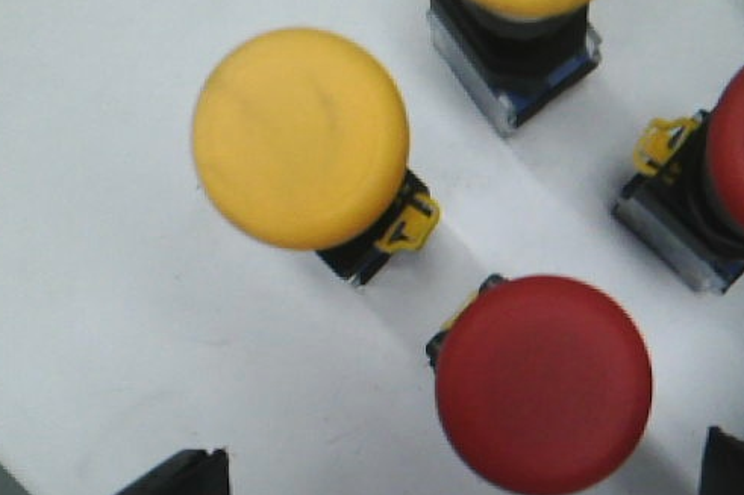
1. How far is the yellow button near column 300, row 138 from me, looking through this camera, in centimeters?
12.9
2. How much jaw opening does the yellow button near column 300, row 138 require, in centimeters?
3.7
